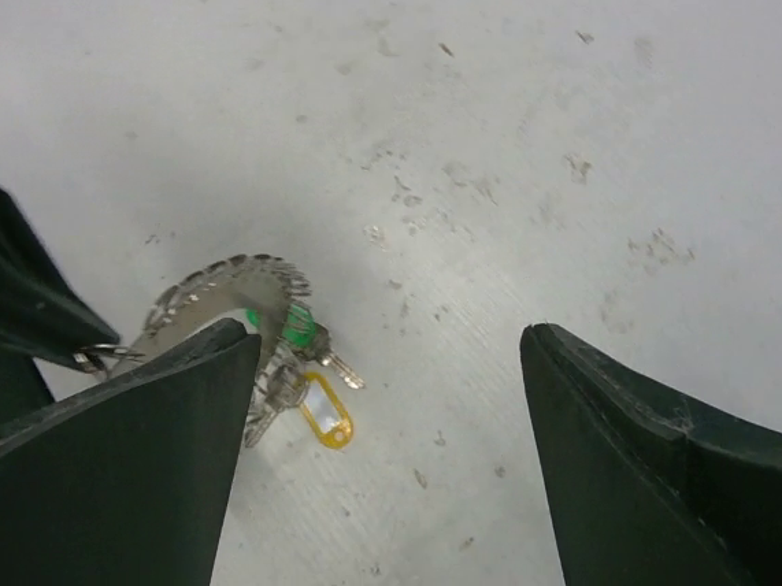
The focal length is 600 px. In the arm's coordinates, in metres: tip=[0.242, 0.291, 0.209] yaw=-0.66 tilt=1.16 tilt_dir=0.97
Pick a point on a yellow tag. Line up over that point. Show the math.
Yellow tag: pixel (323, 411)
Where the gripper would land: (446, 387)
Gap right in the picture ≈ -0.074 m
Gap up in the picture ≈ -0.013 m
Picture right, in the arm's axes = (cos(yaw), sin(yaw)) = (cos(-0.66), sin(-0.66)) = (0.790, -0.613)
Picture up, in the arm's axes = (-sin(yaw), cos(yaw)) = (0.613, 0.790)
Move = gap right * picture right + gap up * picture up = -0.074 * (0.790, -0.613) + (-0.013) * (0.613, 0.790) = (-0.066, 0.035) m
Goal = tip + move = (0.242, 0.291) + (-0.066, 0.035) = (0.176, 0.326) m
Distance to move = sqrt((-0.066)^2 + 0.035^2) = 0.075 m
Already lined up (within 0.02 m)? 0.075 >= 0.02, so no
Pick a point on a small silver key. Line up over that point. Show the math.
Small silver key: pixel (315, 352)
Where the gripper would land: (446, 387)
Gap right in the picture ≈ -0.079 m
Gap up in the picture ≈ 0.022 m
Picture right, in the arm's axes = (cos(yaw), sin(yaw)) = (cos(-0.66), sin(-0.66)) = (0.790, -0.613)
Picture up, in the arm's axes = (-sin(yaw), cos(yaw)) = (0.613, 0.790)
Move = gap right * picture right + gap up * picture up = -0.079 * (0.790, -0.613) + 0.022 * (0.613, 0.790) = (-0.049, 0.066) m
Goal = tip + move = (0.242, 0.291) + (-0.049, 0.066) = (0.193, 0.357) m
Distance to move = sqrt((-0.049)^2 + 0.066^2) = 0.082 m
Already lined up (within 0.02 m)? 0.082 >= 0.02, so no
